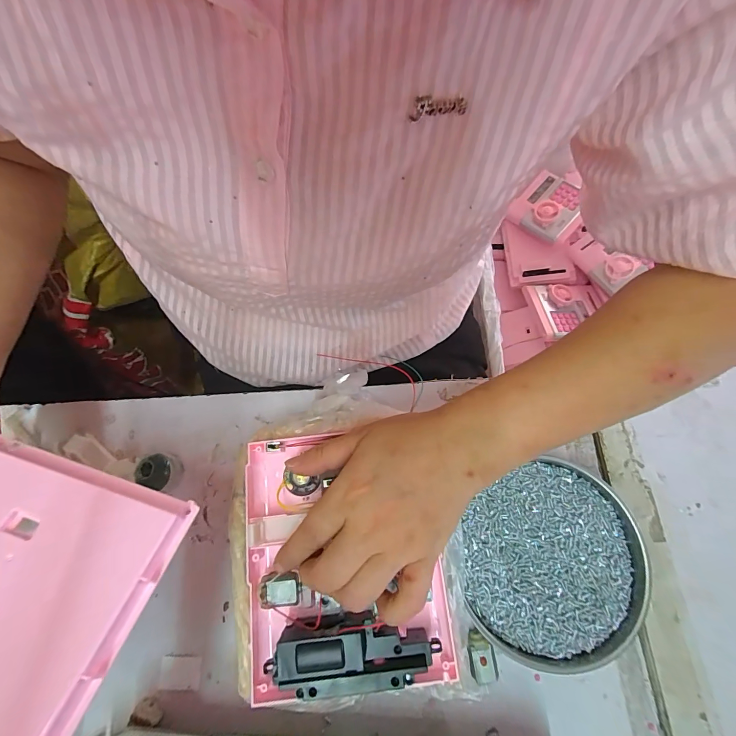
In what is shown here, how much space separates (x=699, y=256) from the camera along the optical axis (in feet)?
0.639

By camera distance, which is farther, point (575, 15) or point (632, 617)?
point (632, 617)

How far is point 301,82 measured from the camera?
0.166 metres

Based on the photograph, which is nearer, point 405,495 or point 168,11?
point 168,11

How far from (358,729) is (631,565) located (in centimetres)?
22.5

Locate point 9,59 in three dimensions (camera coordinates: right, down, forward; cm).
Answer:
(-14.3, -12.3, 14.4)

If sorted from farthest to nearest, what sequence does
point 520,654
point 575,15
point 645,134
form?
1. point 520,654
2. point 645,134
3. point 575,15

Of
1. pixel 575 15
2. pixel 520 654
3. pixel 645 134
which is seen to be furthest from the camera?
pixel 520 654

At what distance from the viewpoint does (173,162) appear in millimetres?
191

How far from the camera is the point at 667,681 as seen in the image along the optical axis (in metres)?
0.244

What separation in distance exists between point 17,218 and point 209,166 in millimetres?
192

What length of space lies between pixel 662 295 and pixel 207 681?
0.404 metres

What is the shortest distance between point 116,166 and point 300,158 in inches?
3.76

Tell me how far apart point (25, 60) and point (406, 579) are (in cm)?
30.2

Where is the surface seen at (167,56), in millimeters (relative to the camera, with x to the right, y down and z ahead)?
(-86, -134, 155)

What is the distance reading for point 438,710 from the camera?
0.829 ft

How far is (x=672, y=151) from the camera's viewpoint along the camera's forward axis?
0.174 metres

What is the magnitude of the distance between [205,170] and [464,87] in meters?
0.136

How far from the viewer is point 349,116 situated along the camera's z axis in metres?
0.175

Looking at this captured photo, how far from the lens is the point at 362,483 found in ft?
0.695

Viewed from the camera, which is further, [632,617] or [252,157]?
[632,617]

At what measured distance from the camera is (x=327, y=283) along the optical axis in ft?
0.803

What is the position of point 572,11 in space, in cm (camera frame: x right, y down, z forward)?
(8.0, -14.0, 14.2)
